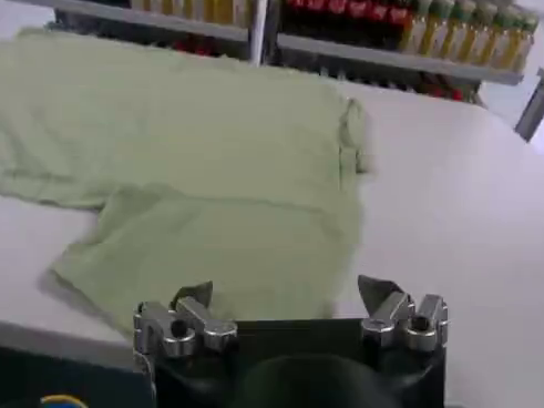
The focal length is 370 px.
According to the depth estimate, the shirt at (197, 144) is 39.1 centimeters from the camera.
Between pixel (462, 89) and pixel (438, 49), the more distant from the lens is pixel (462, 89).
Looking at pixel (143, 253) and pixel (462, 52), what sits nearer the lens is pixel (143, 253).
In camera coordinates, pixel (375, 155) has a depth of 43.0 centimeters.
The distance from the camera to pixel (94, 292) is 21.7 centimeters.
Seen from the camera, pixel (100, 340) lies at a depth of 19.4 centimeters.
